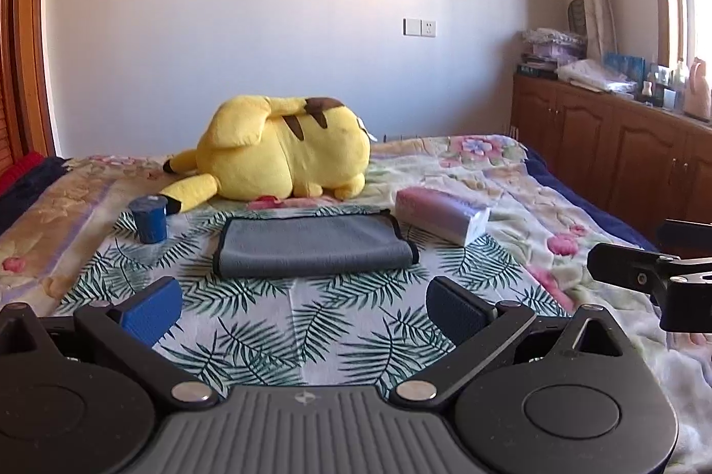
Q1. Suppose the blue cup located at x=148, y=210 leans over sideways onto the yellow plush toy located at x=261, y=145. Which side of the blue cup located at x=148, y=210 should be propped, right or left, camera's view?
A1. right

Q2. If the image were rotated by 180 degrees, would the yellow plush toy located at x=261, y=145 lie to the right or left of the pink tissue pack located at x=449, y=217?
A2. right

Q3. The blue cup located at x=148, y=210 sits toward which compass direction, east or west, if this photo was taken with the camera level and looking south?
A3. east

